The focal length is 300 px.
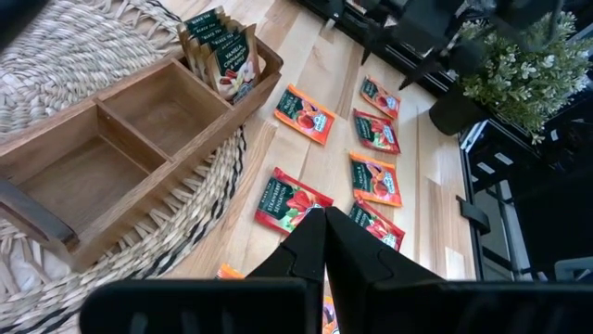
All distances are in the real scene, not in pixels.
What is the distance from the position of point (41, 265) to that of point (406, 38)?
0.389m

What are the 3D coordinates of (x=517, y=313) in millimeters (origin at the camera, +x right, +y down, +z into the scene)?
(26, 17, 36)

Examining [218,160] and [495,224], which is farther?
[495,224]

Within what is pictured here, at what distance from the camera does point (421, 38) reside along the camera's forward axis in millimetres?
331

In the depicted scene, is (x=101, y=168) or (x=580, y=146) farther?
(x=580, y=146)

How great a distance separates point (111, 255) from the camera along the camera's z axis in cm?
21.2

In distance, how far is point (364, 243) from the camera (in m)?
0.075

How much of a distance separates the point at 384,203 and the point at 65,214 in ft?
1.050

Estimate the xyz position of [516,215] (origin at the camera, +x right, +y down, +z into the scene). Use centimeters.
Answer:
(158.9, 33.3, 216.2)

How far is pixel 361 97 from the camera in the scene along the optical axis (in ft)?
1.548

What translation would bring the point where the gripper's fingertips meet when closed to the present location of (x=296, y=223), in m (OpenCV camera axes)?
(-0.011, 0.034, 0.189)

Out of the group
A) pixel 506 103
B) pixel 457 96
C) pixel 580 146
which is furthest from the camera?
pixel 580 146

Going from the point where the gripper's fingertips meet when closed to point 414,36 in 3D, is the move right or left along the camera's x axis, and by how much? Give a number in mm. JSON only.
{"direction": "right", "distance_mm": 120}

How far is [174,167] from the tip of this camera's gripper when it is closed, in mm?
147

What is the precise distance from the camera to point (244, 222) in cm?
27.8

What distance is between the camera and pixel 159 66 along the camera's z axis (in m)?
0.250

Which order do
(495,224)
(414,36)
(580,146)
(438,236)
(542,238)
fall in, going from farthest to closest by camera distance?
1. (495,224)
2. (542,238)
3. (580,146)
4. (438,236)
5. (414,36)

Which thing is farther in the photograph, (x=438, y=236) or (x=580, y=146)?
(x=580, y=146)

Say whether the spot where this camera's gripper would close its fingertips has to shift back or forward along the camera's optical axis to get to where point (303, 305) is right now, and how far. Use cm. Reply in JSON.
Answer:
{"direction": "back", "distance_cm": 7.4}

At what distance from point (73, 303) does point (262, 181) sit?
177mm

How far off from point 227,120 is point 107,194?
0.109m

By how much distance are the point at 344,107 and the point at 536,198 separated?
233.6 cm

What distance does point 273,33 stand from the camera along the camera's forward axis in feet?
1.460

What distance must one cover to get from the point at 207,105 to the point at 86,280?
0.534 feet

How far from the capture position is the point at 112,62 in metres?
0.288

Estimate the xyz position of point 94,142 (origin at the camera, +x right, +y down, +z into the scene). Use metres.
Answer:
(-0.159, -0.021, 0.233)

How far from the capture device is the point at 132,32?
1.043 feet
